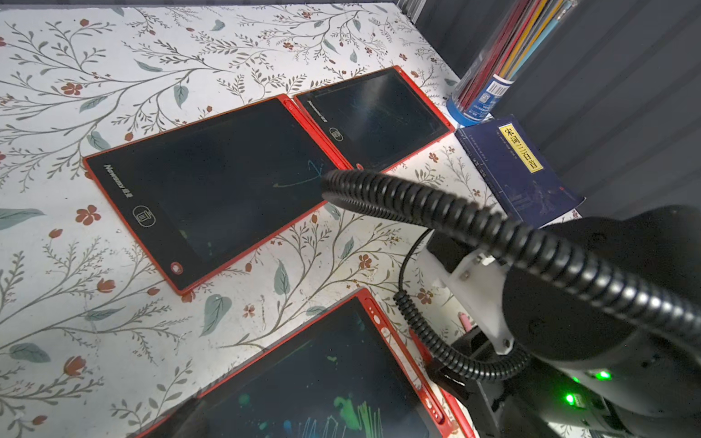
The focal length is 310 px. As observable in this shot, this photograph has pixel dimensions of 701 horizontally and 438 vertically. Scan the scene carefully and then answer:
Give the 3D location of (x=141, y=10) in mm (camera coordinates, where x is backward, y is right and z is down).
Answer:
(-377, -247, -229)

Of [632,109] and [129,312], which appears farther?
[632,109]

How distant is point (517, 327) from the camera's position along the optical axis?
11.7 cm

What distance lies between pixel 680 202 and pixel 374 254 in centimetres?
50.4

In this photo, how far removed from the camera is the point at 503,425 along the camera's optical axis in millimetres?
90

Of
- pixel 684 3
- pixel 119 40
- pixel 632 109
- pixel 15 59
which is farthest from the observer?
pixel 632 109

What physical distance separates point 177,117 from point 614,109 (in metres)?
0.624

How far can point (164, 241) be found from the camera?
0.837 ft

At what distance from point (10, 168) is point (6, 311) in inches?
4.39

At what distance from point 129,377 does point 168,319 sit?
42 millimetres

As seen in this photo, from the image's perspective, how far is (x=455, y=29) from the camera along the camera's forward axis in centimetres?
64.7

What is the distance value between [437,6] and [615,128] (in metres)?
0.404

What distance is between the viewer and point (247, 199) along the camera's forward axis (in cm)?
30.4

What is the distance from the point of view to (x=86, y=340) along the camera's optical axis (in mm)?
206

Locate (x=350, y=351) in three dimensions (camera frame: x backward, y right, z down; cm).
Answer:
(-26.5, 0.0, 11.1)

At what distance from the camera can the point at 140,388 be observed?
0.204 meters

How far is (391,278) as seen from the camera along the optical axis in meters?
0.322

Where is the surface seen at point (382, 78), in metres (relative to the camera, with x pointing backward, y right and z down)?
(-0.494, 0.050, -0.205)

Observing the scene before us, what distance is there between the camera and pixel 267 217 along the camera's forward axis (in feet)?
0.988

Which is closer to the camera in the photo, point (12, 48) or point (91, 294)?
point (91, 294)

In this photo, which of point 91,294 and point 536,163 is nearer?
point 91,294

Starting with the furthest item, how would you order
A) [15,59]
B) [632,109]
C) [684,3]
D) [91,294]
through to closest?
1. [632,109]
2. [684,3]
3. [15,59]
4. [91,294]

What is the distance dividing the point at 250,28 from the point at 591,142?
1.869 feet
